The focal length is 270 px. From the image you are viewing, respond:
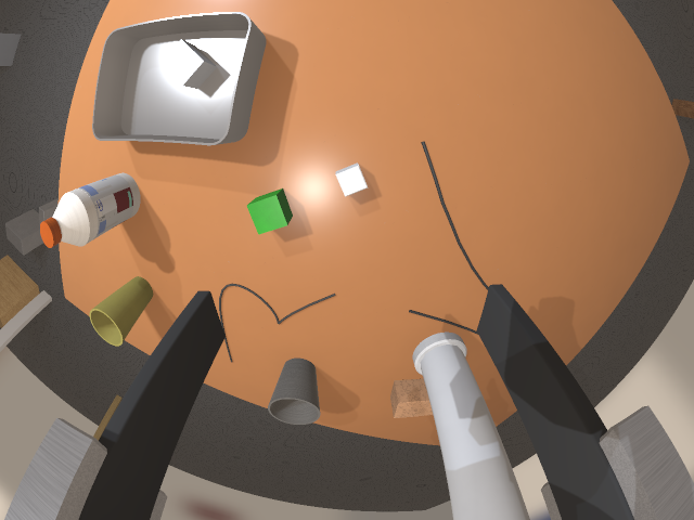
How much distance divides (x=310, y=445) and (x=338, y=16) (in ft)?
8.654

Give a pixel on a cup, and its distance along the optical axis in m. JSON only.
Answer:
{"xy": [296, 387], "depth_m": 0.355}

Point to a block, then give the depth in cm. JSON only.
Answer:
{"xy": [270, 211], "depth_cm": 27.6}

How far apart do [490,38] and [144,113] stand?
0.430 meters

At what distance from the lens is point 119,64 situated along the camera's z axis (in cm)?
19.1

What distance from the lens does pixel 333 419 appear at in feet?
1.664

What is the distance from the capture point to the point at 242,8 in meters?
0.198

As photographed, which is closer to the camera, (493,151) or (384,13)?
(384,13)

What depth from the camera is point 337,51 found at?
0.760 ft

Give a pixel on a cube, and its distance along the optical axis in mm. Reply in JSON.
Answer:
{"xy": [351, 180], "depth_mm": 273}

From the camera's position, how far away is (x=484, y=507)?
0.149 m

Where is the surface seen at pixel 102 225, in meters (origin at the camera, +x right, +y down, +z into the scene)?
(-0.285, -0.040, 0.227)

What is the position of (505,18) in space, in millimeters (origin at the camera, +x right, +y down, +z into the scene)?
(194, -295, 200)

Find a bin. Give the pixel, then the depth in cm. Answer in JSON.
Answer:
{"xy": [161, 99], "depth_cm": 23.7}

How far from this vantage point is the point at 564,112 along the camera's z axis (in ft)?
0.818

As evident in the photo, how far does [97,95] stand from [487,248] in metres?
0.535

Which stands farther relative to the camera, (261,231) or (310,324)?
(310,324)

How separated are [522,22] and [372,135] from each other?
265 mm

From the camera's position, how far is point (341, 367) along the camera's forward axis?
430 mm

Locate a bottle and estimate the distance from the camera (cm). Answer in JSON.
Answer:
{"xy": [91, 210], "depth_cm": 20.4}

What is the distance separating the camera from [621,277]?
1.229 ft

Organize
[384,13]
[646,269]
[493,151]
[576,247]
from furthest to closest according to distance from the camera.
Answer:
1. [646,269]
2. [576,247]
3. [493,151]
4. [384,13]
